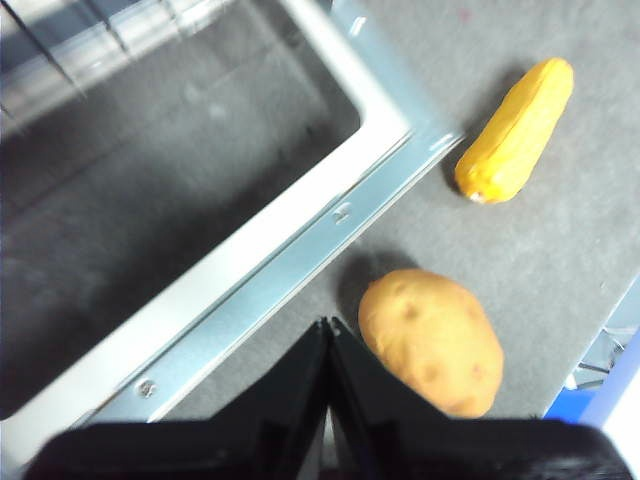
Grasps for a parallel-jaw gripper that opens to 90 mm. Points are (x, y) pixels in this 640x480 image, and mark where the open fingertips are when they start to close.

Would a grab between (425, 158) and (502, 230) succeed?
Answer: No

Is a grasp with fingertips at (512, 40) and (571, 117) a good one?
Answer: No

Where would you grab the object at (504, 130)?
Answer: [[466, 108], [537, 165]]

